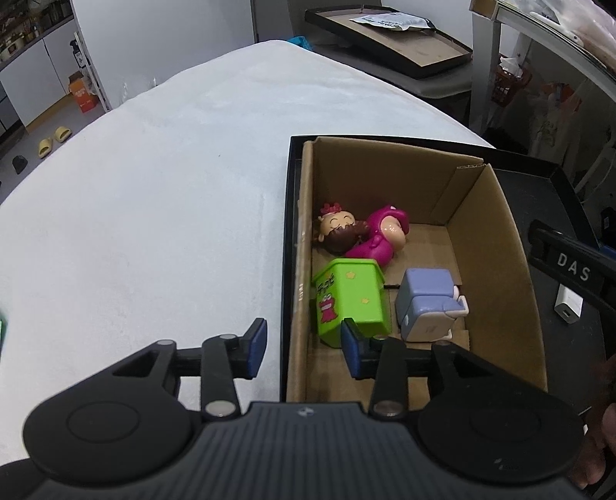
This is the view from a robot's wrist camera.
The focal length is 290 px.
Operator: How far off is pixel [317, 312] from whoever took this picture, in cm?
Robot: 19.1 cm
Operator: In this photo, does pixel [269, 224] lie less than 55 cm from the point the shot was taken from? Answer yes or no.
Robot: yes
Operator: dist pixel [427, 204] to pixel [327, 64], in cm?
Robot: 38.2 cm
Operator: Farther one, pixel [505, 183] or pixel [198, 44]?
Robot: pixel [198, 44]
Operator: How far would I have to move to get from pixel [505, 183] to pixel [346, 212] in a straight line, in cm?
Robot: 24.0 cm
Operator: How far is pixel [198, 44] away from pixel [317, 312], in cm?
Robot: 150.9 cm
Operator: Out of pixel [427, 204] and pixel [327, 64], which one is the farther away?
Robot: pixel [327, 64]
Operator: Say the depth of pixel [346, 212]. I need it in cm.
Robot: 22.9 cm
